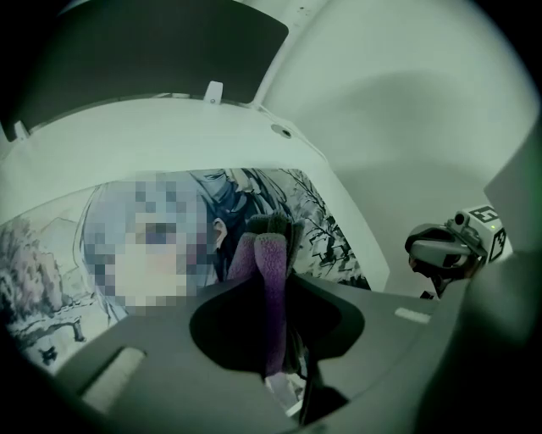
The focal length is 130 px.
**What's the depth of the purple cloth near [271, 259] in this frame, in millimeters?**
93 mm

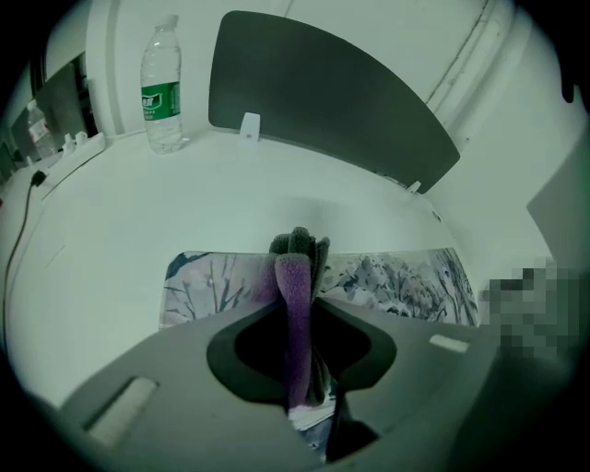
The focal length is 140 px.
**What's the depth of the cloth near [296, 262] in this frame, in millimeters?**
99 mm

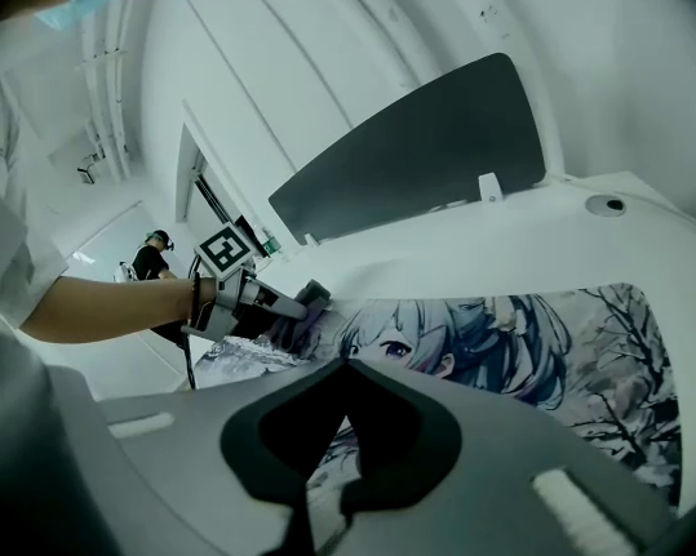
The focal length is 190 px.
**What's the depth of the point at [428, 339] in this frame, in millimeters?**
194 mm

